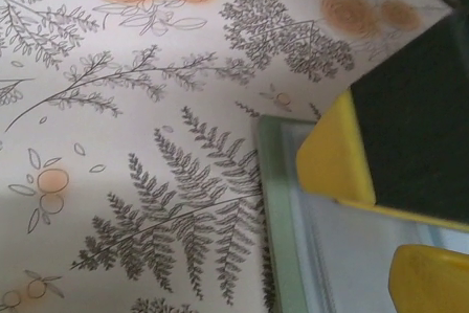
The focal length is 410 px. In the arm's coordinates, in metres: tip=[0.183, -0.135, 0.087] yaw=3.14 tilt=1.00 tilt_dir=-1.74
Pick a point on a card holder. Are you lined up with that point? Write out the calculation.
Card holder: at (295, 284)
Spot straight below the gripper: (143, 302)
Offset right in the picture ≈ 0.063 m
Offset up in the picture ≈ 0.007 m
Picture right, in the arm's axes = (cos(yaw), sin(yaw)) = (cos(3.14), sin(3.14)) = (-1.000, 0.002)
Picture up, in the arm's axes = (-sin(yaw), cos(yaw)) = (-0.002, -1.000)
Move = offset right × picture right + offset up × picture up = 0.063 × (-1.000, 0.002) + 0.007 × (-0.002, -1.000) = (-0.063, -0.007) m
Target = tip + move = (0.183, -0.135) + (-0.063, -0.007) = (0.120, -0.142) m
Length of the move = √((-0.063)² + (-0.007)²) = 0.063 m
Lined up (within 0.02 m)? 0.063 ≥ 0.02, so no
